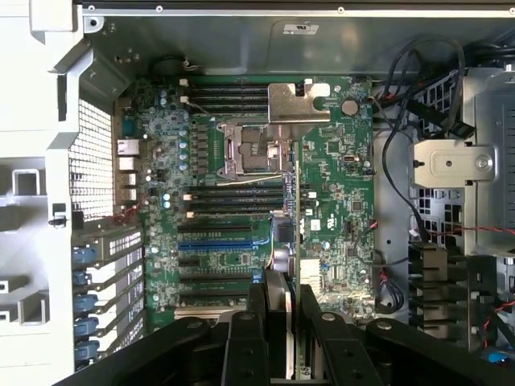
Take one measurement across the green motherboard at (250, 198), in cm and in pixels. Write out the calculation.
True span: about 28.0 cm
Edge pixels: (142, 204), (372, 193)
Span in pixels = sqrt((372 - 142)^2 + (204 - 193)^2) = 230 px
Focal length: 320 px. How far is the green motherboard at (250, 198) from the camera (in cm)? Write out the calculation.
Depth = focal length * true span / span in pixels = 320 * 28.0 / 230 = 39.0 cm
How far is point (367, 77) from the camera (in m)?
0.392
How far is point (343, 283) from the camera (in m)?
0.396
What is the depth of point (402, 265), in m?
0.405
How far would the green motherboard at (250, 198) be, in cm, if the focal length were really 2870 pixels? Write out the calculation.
Depth = focal length * true span / span in pixels = 2870 * 28.0 / 230 = 349.4 cm
